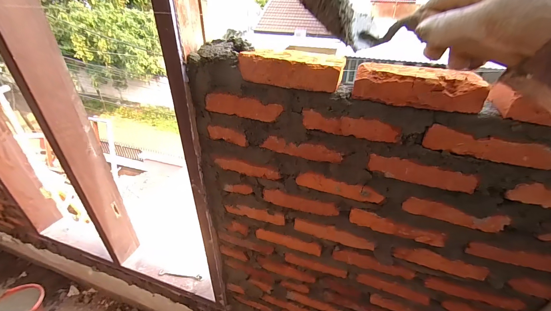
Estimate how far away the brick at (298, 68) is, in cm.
48.5
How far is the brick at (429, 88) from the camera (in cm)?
42.7
